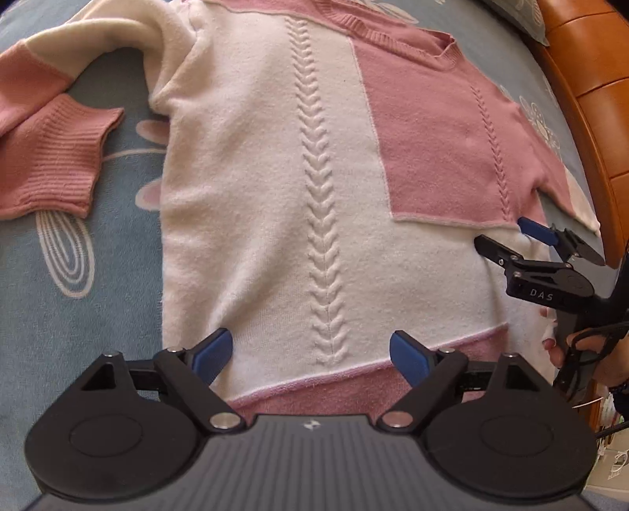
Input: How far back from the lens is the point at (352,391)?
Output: About 6.9 in
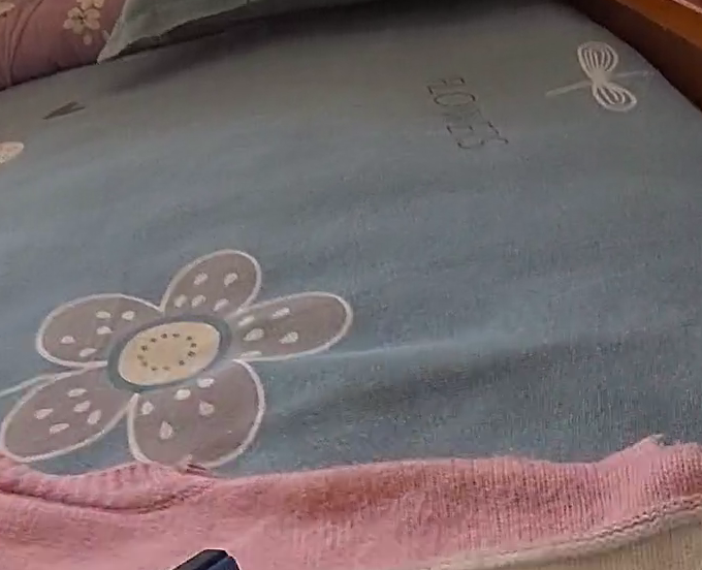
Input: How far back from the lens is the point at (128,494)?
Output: About 8.1 in
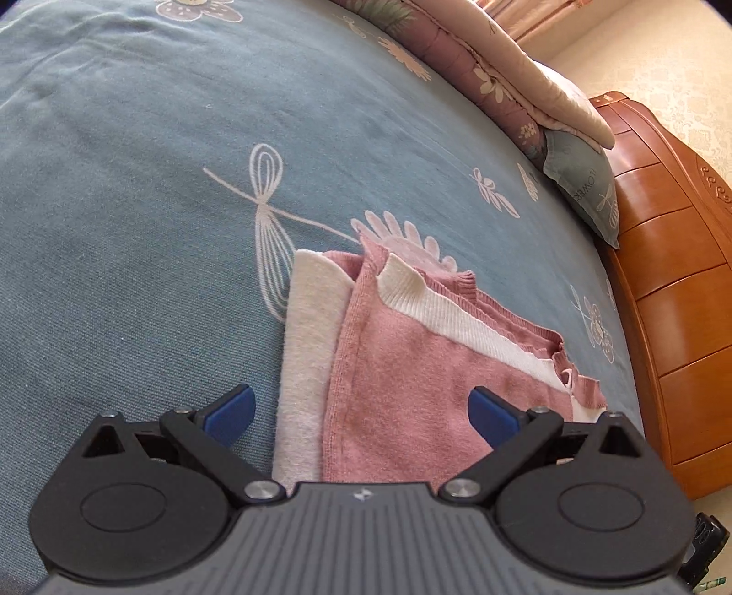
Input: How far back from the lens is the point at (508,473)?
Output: About 2.4 in
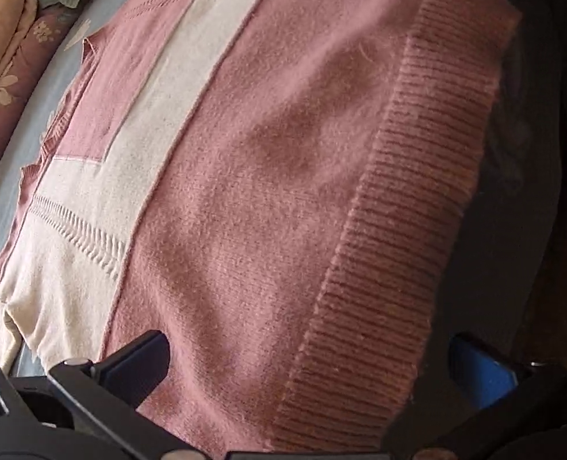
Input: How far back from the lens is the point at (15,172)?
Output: About 23.5 in
